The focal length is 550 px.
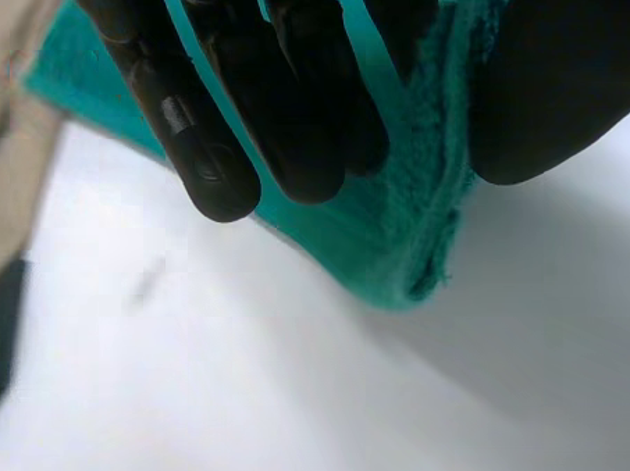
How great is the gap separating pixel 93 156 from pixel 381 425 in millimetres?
244

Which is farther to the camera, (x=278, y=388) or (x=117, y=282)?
(x=117, y=282)

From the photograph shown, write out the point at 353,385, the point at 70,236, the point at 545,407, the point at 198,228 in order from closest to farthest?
the point at 545,407 < the point at 353,385 < the point at 198,228 < the point at 70,236

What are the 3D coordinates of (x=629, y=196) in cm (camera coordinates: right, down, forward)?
(11.6, -1.4, 19.1)

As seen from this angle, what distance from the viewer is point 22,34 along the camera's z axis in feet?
1.305

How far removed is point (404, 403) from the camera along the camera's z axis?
0.205 metres

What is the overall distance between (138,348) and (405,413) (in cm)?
13.9

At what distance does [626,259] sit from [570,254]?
0.74 inches

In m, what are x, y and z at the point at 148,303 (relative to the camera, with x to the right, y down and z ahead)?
(-0.082, 0.033, 0.281)

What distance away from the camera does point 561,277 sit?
18.9cm

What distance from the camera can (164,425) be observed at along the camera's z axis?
10.09 inches

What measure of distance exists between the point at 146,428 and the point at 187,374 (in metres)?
0.031

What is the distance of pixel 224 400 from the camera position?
0.244 metres

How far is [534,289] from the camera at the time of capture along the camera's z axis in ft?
0.631

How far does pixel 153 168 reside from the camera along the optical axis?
0.311 m

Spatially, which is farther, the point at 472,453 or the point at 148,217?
the point at 148,217

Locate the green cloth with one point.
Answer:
[401,241]

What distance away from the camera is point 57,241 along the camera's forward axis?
1.102 ft
